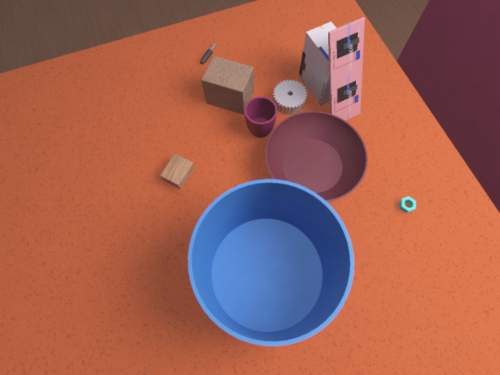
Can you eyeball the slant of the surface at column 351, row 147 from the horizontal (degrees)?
~54 degrees

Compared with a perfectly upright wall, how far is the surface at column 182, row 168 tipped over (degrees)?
~89 degrees

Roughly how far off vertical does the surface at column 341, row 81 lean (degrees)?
~23 degrees

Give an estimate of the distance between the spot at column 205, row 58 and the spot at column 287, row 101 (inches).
~6.6 inches

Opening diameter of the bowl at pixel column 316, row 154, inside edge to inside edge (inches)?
~5.5 inches

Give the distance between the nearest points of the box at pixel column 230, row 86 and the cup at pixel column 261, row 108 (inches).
~0.5 inches

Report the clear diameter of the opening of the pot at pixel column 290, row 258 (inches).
~6.4 inches

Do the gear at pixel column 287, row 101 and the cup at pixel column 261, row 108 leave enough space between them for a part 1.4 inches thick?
no

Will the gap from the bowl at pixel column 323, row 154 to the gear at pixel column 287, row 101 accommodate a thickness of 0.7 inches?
yes

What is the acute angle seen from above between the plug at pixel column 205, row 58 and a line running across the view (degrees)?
~62 degrees

